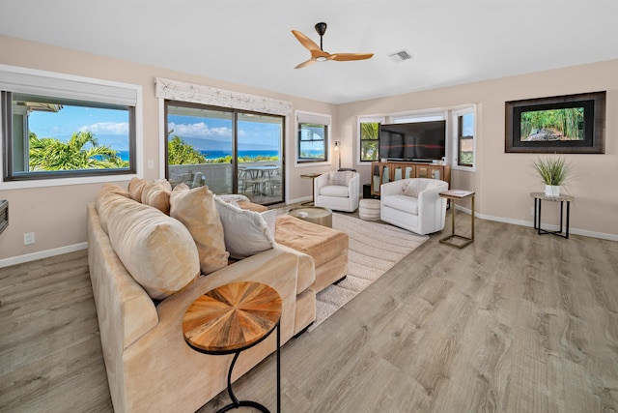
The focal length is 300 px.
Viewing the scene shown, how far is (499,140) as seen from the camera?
499cm

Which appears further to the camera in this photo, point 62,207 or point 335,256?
point 62,207

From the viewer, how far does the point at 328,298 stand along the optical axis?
2.48 meters

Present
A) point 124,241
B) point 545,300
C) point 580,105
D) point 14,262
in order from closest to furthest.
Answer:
1. point 124,241
2. point 545,300
3. point 14,262
4. point 580,105

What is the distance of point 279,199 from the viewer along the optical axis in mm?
6531

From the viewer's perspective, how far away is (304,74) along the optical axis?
5355 mm

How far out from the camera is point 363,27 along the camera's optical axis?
3.92 m

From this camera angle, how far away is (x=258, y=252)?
1.83 m

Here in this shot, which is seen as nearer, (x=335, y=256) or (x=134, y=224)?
(x=134, y=224)

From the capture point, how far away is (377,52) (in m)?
4.59

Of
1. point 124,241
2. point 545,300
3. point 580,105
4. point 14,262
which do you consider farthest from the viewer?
point 580,105

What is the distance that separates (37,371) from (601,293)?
4152 mm

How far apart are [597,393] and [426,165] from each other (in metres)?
4.88

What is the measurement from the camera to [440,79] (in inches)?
209

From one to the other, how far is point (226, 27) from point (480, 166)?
4643 millimetres

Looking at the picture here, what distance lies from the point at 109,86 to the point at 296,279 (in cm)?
369

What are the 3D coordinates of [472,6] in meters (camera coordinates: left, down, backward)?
(-1.84, -2.25, -3.33)

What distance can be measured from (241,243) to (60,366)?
1.27m

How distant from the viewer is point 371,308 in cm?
234

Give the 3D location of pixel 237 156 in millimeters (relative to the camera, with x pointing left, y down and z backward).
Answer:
(1348, -941, -5551)

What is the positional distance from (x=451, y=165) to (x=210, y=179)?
15.9 ft

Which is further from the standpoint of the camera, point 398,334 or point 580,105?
point 580,105

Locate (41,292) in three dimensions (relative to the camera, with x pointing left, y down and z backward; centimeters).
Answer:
(235, 75, -260)
